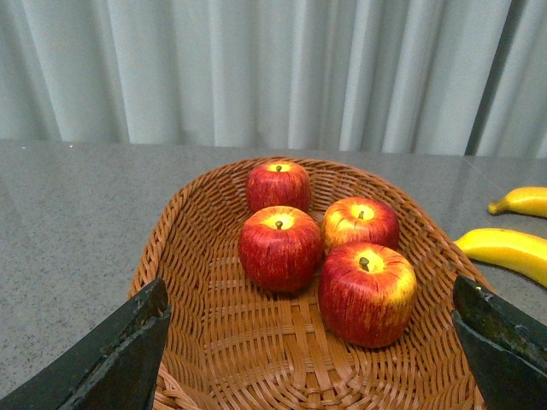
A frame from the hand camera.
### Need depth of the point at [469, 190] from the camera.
20.4 inches

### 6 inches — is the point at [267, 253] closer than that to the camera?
no

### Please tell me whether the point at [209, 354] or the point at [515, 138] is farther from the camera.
the point at [515, 138]

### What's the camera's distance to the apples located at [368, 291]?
8.5 inches

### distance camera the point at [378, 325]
8.7 inches

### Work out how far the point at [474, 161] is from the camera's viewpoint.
24.7 inches

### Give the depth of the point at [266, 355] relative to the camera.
9.4 inches

